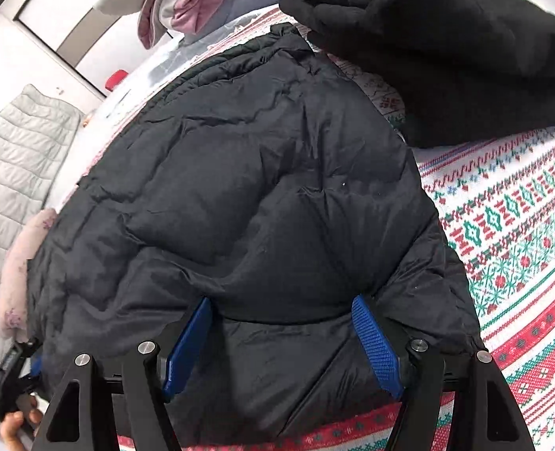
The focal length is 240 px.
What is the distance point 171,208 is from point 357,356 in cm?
11.7

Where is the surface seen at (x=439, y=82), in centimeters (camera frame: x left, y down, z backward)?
(-9.7, -8.7, -10.4)

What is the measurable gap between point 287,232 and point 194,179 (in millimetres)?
59

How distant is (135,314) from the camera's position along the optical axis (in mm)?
102

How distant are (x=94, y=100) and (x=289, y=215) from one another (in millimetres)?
2129

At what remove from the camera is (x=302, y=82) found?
14.8 cm

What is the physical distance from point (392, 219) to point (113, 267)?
0.481ft

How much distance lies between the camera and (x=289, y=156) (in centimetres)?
12.3

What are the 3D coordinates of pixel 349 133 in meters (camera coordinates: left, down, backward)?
(-0.039, -0.050, -0.121)

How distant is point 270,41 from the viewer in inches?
6.93

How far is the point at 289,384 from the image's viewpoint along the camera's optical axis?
93mm

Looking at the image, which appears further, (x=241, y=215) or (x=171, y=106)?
(x=171, y=106)

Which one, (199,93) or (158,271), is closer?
(158,271)

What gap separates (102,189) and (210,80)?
4.88 inches

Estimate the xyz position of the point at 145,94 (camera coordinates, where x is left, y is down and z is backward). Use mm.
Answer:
(346, -340, -502)

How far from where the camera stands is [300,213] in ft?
0.35

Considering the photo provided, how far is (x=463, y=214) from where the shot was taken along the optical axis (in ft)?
0.37

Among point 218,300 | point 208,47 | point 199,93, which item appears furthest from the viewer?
point 208,47

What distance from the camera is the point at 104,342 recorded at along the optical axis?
0.302 ft

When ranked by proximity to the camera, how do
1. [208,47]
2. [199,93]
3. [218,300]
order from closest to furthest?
[218,300]
[199,93]
[208,47]

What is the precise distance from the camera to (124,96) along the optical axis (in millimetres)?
688

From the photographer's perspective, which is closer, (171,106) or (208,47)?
(171,106)
